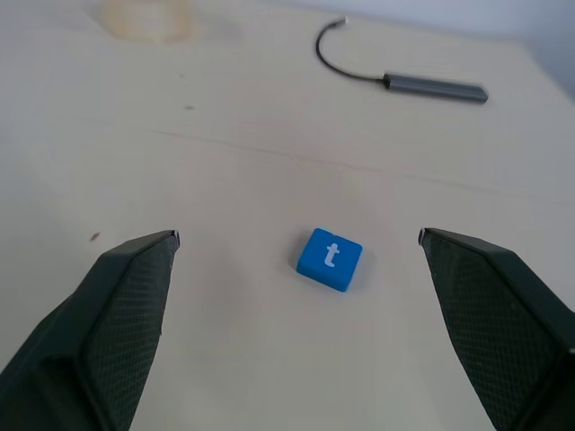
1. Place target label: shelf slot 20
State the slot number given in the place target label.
The place target label gives slot 20.
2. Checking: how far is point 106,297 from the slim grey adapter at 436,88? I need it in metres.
About 0.420 m.
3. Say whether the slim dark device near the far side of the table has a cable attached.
Yes, it does.
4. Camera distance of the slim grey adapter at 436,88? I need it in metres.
Somewhere near 0.395 m.
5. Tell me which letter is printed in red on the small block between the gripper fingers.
The letter on the block is white, not red, and it is a "t".
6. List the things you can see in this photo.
There is a small blue block with a letter on it, a slim grey device with a short black cable, a blurry pale yellowish object at the back, and two dark gripper fingers, all on or over a light tabletop.
